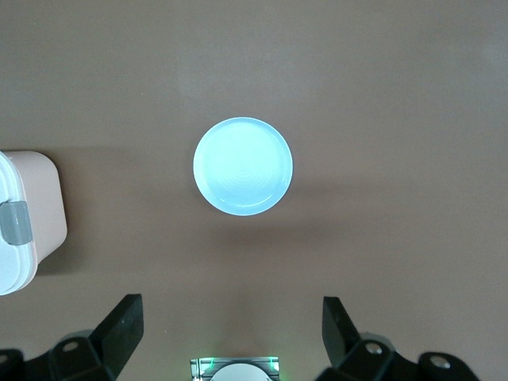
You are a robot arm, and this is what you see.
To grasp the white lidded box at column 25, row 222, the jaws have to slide left.
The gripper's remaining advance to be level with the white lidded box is 0.29 m.
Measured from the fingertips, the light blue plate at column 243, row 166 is 0.44 m away.
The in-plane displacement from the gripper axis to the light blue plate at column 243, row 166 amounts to 0.01 m to the left and 0.06 m up.
